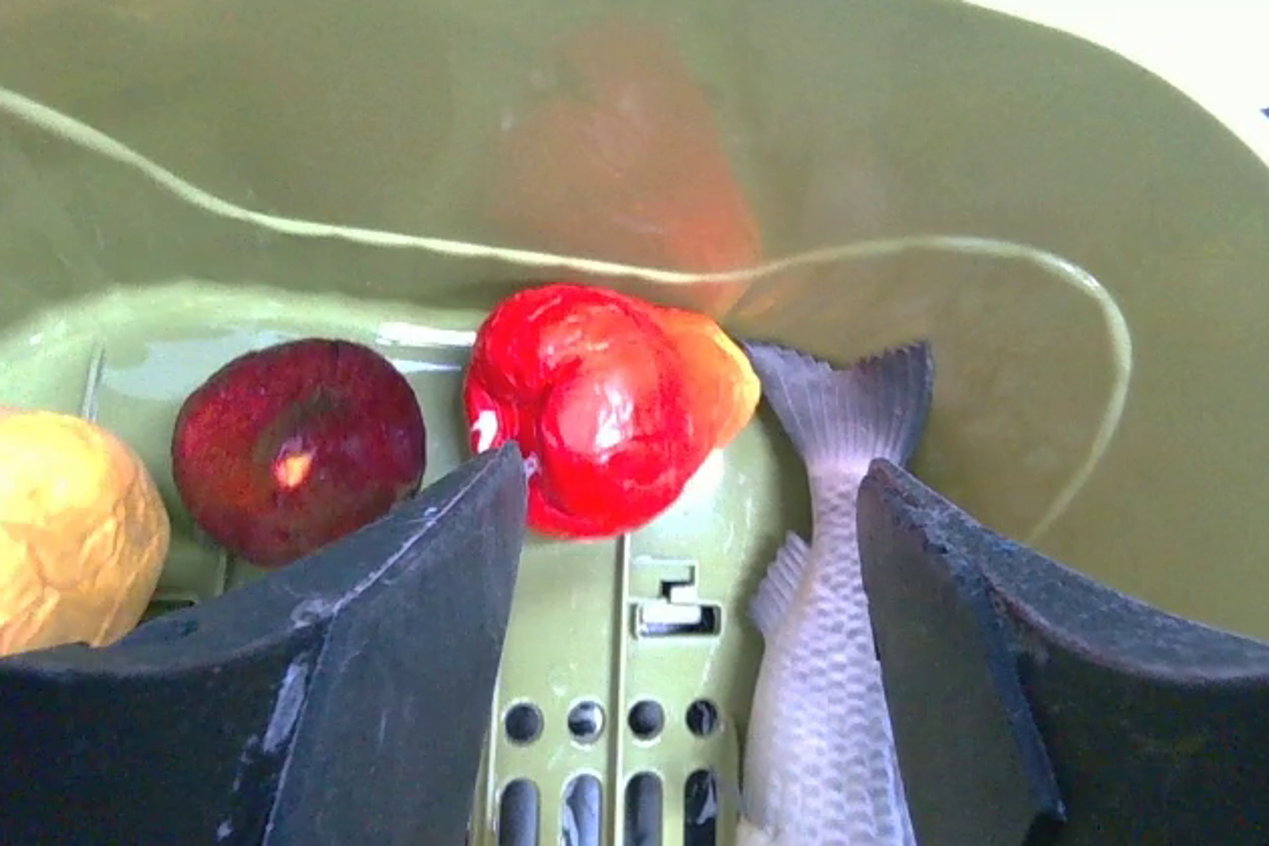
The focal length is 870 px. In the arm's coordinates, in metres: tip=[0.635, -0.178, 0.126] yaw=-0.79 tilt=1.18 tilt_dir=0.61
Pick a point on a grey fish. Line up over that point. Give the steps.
Grey fish: pixel (822, 780)
Spot straight below the gripper: (621, 506)
Offset right in the image ≈ 0.055 m
Offset up in the image ≈ -0.059 m
Image right, in the arm's axes = (cos(yaw), sin(yaw)) = (cos(-0.79), sin(-0.79)) = (0.704, -0.710)
Image up, in the arm's axes = (-sin(yaw), cos(yaw)) = (0.710, 0.704)
Move = offset right * image right + offset up * image up = 0.055 * (0.704, -0.710) + (-0.059) * (0.710, 0.704) = (-0.003, -0.081) m
Goal = tip + move = (0.635, -0.178) + (-0.003, -0.081) = (0.632, -0.259) m
Distance to move = sqrt((-0.003)^2 + (-0.081)^2) = 0.081 m
Lined up already (within 0.02 m)? 0.081 >= 0.02, so no
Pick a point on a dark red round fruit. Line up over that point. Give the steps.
Dark red round fruit: pixel (301, 442)
Spot straight below the gripper: (621, 506)
Offset right in the image ≈ -0.063 m
Offset up in the image ≈ 0.009 m
Image right, in the arm's axes = (cos(yaw), sin(yaw)) = (cos(-0.79), sin(-0.79)) = (0.704, -0.710)
Image up, in the arm's axes = (-sin(yaw), cos(yaw)) = (0.710, 0.704)
Move = offset right * image right + offset up * image up = -0.063 * (0.704, -0.710) + 0.009 * (0.710, 0.704) = (-0.038, 0.051) m
Goal = tip + move = (0.635, -0.178) + (-0.038, 0.051) = (0.597, -0.127) m
Distance to move = sqrt((-0.038)^2 + 0.051^2) = 0.064 m
Lined up already (within 0.02 m)? 0.064 >= 0.02, so no
